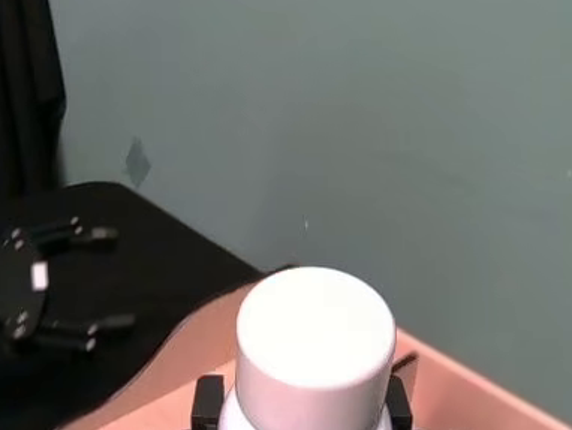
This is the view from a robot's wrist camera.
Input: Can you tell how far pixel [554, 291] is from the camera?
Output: Its depth is about 0.426 m.
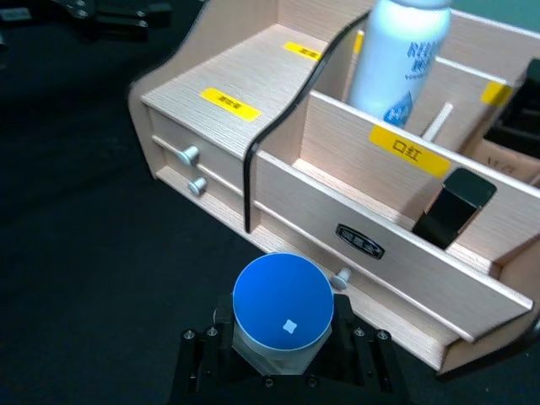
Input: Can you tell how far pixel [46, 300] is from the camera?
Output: Its depth is about 0.231 m.
